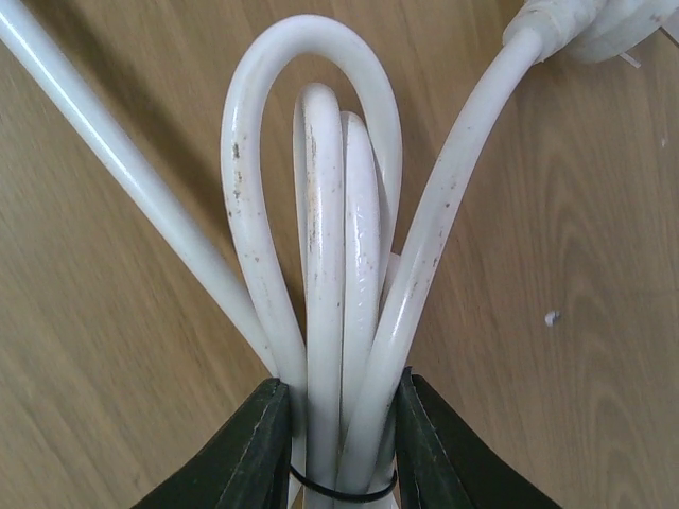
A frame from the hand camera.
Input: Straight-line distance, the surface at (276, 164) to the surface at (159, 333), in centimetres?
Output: 5.3 centimetres
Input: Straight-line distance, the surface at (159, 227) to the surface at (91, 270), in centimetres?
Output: 2.9 centimetres
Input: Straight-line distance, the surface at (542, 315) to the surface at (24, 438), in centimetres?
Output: 15.7 centimetres
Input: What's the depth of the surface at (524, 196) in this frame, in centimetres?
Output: 13.3 centimetres
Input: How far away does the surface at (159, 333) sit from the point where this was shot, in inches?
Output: 4.2 inches
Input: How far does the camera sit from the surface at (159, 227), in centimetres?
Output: 8.5 centimetres
